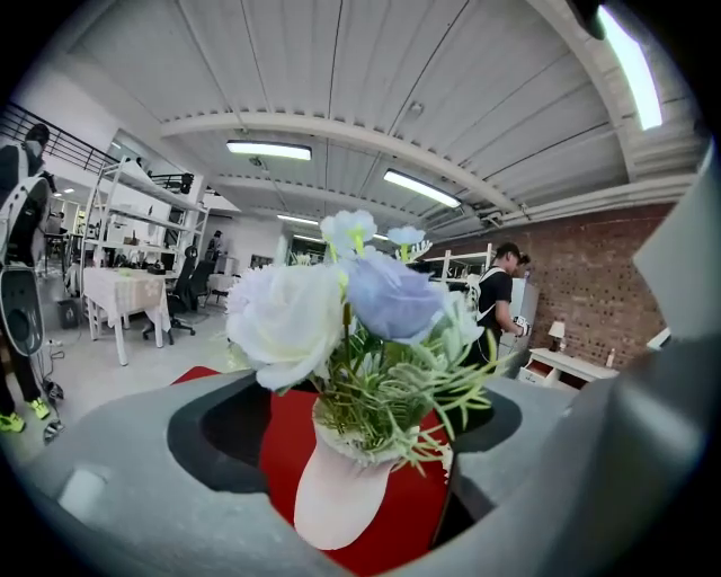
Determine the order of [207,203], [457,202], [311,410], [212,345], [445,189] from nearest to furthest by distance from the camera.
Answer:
1. [311,410]
2. [212,345]
3. [457,202]
4. [445,189]
5. [207,203]

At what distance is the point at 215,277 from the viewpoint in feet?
8.817

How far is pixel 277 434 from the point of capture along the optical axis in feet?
0.862

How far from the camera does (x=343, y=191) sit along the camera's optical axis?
3369mm

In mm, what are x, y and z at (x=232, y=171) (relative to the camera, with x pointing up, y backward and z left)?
(2474, -2816, 2654)

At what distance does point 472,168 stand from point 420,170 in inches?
29.98

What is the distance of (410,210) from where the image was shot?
366.3cm

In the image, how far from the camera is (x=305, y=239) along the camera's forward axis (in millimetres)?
5308

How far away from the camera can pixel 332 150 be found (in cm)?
212.2

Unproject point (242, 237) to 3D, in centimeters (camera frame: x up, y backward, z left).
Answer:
(157.3, -483.7, 363.1)

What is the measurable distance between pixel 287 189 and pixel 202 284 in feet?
8.479

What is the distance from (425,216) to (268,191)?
150.01 inches

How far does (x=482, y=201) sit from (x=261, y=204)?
18.339ft

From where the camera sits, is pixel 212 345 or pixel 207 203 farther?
pixel 207 203

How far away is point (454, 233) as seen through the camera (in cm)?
359.1

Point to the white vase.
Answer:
(338, 495)

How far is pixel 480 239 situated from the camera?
2.965 m

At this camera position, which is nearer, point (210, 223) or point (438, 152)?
point (438, 152)
